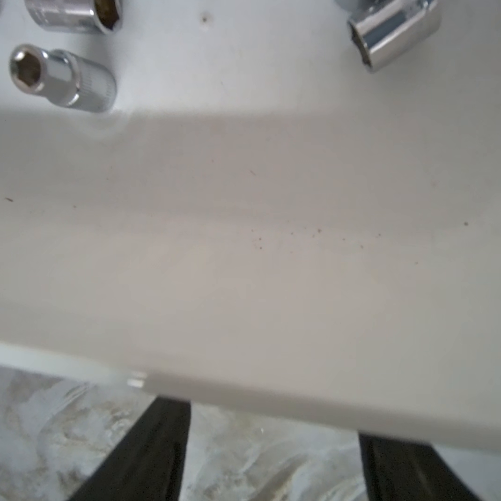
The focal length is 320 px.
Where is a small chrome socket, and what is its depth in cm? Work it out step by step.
Position in the image: (54, 75)
Edges: (52, 103), (72, 53)
Size in the image = √((72 - 52)² + (103 - 53)²) = 54 px
Real size ≈ 1.6 cm
Depth = focal length · real size / size in the image = 320 · 1.6 / 54 = 9.5 cm
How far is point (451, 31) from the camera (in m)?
0.096
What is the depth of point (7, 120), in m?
0.127
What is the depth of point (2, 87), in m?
0.125
